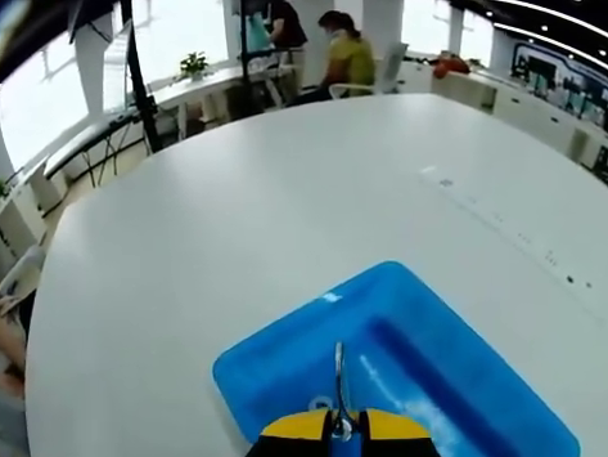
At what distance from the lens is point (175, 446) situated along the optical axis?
0.401ft

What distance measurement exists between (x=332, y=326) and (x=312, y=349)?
0.066 feet

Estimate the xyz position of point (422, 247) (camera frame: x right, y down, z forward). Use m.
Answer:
(0.110, 0.016, 0.237)

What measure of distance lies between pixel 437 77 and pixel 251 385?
3027 mm

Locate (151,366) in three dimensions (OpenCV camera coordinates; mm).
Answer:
(-126, 99, 170)

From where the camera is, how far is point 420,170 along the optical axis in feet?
1.164

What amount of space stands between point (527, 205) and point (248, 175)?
1.304ft

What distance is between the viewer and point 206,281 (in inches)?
9.12

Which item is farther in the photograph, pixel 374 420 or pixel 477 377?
pixel 477 377

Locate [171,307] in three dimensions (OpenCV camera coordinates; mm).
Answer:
(-119, 63, 213)

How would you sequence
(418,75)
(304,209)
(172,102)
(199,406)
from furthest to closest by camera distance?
(418,75) → (172,102) → (304,209) → (199,406)

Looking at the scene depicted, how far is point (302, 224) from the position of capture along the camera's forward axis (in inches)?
10.93

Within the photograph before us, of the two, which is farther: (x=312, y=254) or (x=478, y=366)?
(x=312, y=254)

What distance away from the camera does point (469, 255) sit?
0.224 meters

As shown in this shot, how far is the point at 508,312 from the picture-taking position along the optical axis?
0.561 ft

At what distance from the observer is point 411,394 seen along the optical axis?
5.32 inches

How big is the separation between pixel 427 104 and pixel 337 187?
0.579 metres

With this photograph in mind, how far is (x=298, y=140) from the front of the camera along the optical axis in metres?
0.461

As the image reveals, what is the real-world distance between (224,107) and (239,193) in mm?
2591

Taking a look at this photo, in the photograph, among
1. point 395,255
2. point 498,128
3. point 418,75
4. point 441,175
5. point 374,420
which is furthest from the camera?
point 418,75

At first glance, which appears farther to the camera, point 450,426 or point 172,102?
point 172,102

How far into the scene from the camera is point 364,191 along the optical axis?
12.52 inches

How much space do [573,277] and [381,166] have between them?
291 millimetres
